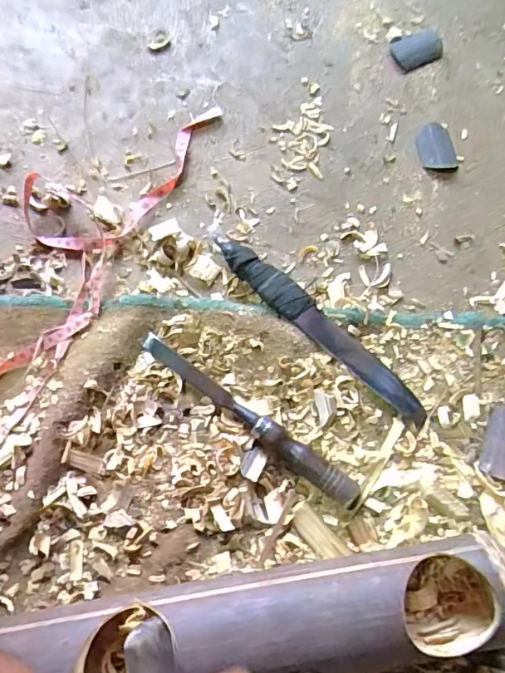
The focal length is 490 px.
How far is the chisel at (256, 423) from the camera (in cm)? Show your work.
Opposite edges: (144, 342), (356, 501)
Actual size across the line of sight ≈ 24.9 cm
Size in pixels = √((356 − 144)² + (501 − 342)²) = 265 px
Distance from the camera = focal length × actual size / size in pixels = 490 × 24.9 / 265 = 46.0 cm
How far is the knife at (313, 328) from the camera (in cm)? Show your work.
Opposite edges: (216, 237), (423, 423)
Actual size across the line of sight ≈ 27.7 cm
Size in pixels = √((423 − 216)² + (423 − 237)²) = 278 px
Distance from the camera = focal length × actual size / size in pixels = 490 × 27.7 / 278 = 48.8 cm
